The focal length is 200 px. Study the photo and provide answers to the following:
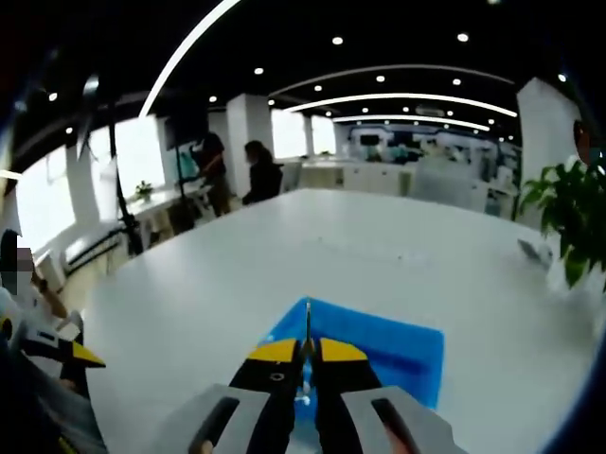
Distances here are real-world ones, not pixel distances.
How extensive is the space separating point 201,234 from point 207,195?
75.33 inches

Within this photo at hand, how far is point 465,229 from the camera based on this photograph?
1.611 ft

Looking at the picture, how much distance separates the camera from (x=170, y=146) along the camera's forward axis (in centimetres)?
142.5

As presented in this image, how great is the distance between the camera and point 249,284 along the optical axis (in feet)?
1.159

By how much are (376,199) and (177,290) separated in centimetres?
81.5

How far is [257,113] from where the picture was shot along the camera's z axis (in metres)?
3.318

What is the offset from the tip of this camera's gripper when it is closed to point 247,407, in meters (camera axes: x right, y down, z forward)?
(-0.022, -0.011, -0.082)

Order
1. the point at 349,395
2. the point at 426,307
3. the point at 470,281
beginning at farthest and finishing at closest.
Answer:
the point at 470,281
the point at 426,307
the point at 349,395

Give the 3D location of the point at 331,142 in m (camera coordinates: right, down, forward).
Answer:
(0.734, -2.807, 5.183)

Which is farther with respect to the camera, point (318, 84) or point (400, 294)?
point (318, 84)

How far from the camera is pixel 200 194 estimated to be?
1.995 metres

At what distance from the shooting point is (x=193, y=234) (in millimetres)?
627

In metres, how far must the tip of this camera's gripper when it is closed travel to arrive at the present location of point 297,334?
0.110

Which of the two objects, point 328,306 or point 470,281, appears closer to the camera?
point 328,306

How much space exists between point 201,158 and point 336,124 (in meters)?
4.396

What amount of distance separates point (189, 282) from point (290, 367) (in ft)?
1.241

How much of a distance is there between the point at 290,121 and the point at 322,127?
3.284 ft

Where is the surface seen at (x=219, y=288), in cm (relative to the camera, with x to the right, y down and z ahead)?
(-16.1, 8.9, 34.1)

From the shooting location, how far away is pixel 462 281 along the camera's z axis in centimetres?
28.9

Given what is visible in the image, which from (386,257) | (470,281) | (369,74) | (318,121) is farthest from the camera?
(318,121)

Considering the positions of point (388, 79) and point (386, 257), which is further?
point (388, 79)

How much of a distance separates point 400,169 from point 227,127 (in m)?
3.844

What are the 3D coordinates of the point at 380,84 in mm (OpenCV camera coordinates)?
(1552, -3279, 3035)

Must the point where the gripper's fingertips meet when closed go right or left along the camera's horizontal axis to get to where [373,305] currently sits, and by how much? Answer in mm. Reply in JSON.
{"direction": "right", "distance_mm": 98}

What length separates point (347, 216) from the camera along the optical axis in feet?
2.126

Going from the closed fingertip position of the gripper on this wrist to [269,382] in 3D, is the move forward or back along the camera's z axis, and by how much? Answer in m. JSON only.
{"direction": "back", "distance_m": 0.067}

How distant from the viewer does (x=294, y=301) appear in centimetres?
30.6
